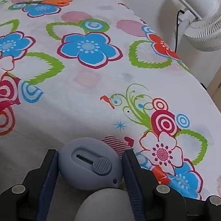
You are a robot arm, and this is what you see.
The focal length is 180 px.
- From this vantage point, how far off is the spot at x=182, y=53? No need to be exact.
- roughly 899 mm
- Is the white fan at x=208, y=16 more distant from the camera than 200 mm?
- yes
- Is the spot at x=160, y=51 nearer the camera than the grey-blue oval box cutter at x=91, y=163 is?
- no
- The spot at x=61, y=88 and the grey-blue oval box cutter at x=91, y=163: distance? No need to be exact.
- roughly 89 mm
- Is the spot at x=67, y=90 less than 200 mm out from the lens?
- yes
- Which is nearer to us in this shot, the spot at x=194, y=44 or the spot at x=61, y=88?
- the spot at x=61, y=88
